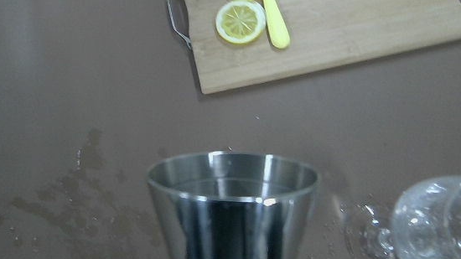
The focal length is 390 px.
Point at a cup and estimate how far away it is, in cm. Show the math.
Position in the image: (227, 247)
Endpoints: (159, 222), (305, 222)
Size in the image = 305 - 159 = 146 px
Real size ≈ 9.0 cm
Distance = focal length · real size / size in the image = 390 · 9.0 / 146 = 24.0 cm
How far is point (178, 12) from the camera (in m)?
0.519
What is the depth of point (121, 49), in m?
0.511
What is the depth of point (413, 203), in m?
0.271
